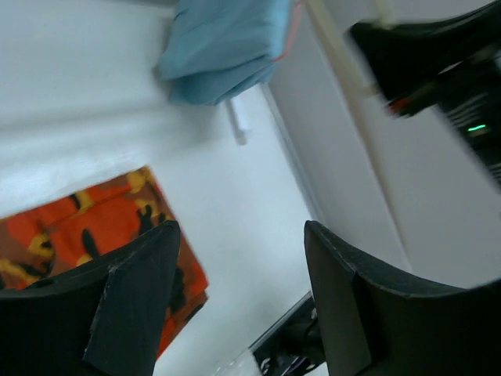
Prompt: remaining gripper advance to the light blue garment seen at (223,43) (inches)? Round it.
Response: About 16 in

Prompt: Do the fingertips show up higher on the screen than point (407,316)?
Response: Yes

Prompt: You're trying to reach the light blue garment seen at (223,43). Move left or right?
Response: Left

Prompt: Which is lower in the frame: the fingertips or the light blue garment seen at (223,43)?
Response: The fingertips

